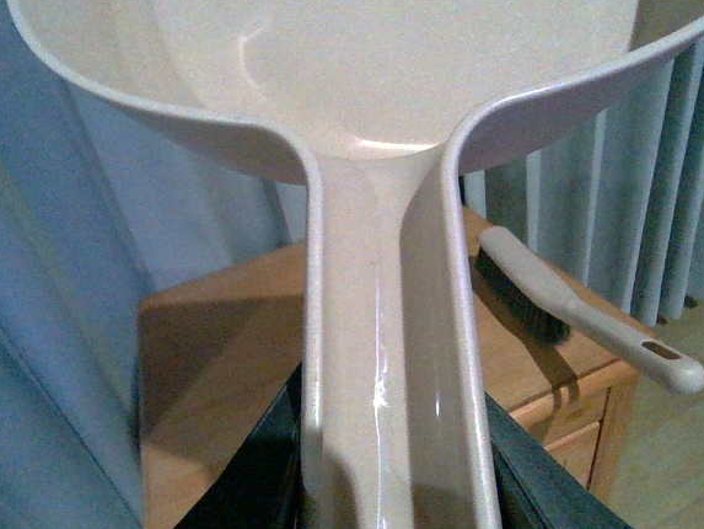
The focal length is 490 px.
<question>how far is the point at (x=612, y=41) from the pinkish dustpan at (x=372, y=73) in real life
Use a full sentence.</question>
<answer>The Euclidean distance from the pinkish dustpan at (x=372, y=73) to the point at (x=612, y=41) measures 0.080 meters.</answer>
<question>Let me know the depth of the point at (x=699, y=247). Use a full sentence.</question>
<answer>The point at (x=699, y=247) is at a depth of 1.070 meters.</answer>
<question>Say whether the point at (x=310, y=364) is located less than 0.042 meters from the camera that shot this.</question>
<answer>No.</answer>
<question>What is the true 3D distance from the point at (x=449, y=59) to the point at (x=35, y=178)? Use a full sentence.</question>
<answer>Measured point to point, the point at (x=449, y=59) and the point at (x=35, y=178) are 0.533 meters apart.</answer>
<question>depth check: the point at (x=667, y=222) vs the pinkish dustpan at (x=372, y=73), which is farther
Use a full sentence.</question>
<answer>As for the point at (x=667, y=222) and the pinkish dustpan at (x=372, y=73), the farther away is the point at (x=667, y=222).</answer>
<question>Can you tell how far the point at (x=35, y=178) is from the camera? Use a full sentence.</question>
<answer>From the lens, the point at (x=35, y=178) is about 0.536 meters away.</answer>
